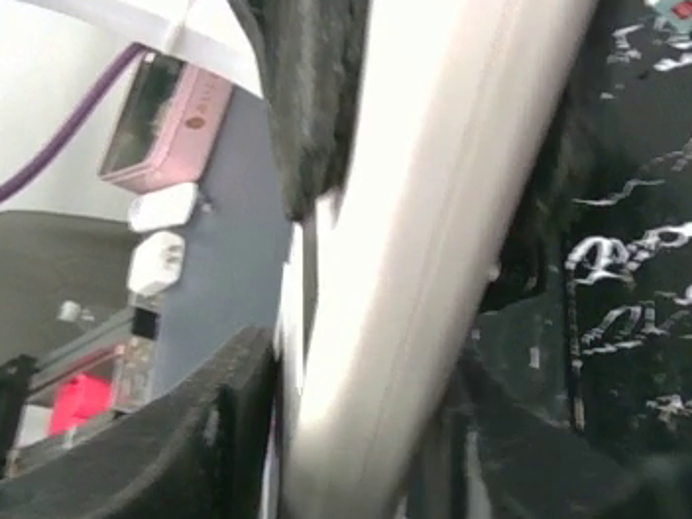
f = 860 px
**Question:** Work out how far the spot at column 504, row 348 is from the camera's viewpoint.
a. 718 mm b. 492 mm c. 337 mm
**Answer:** b. 492 mm

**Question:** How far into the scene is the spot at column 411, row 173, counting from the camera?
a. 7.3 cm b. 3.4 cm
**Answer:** a. 7.3 cm

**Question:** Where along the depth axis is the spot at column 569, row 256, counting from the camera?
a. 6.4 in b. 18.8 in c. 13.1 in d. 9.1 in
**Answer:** b. 18.8 in

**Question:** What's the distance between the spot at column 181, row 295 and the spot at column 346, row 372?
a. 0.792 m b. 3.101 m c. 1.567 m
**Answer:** a. 0.792 m

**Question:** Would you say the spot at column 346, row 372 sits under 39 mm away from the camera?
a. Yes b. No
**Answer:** b. No

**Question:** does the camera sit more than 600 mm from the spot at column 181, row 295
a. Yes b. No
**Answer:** a. Yes

